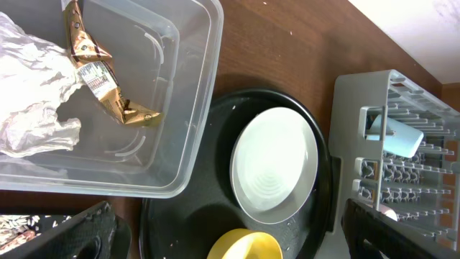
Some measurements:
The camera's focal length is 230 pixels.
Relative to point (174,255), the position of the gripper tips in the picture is higher.
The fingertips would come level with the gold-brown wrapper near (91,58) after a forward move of 0.153 m.
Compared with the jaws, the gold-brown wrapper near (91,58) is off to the left.
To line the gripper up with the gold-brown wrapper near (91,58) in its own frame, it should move 0.129 m left and 0.037 m up.
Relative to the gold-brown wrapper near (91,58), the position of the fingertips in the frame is lower.
